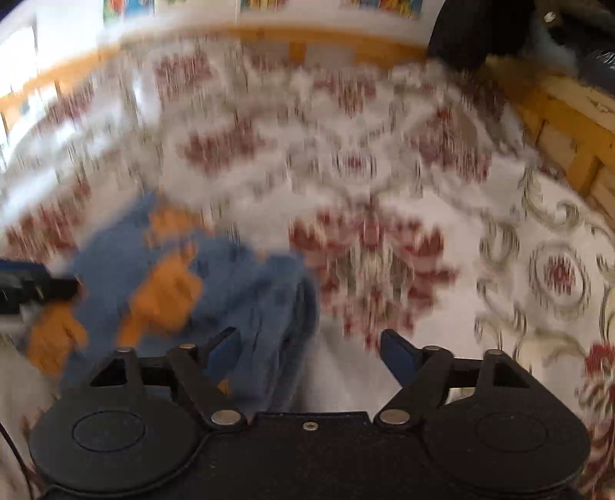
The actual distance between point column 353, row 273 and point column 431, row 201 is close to 15.3 centimetres.
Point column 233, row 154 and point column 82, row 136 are 29.4 centimetres apart.
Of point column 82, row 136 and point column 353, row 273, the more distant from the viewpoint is point column 82, row 136.
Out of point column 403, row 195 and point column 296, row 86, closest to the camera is point column 403, row 195.
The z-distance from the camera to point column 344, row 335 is 20.1 centimetres.
